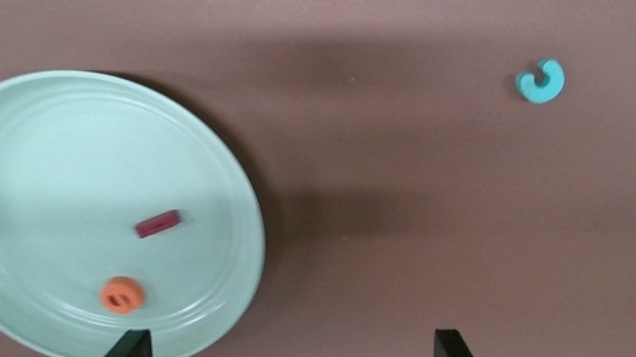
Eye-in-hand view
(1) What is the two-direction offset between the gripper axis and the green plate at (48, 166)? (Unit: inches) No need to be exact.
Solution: Go 6 in to the left and 2 in up.
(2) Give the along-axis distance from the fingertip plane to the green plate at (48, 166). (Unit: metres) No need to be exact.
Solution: Around 0.13 m to go.
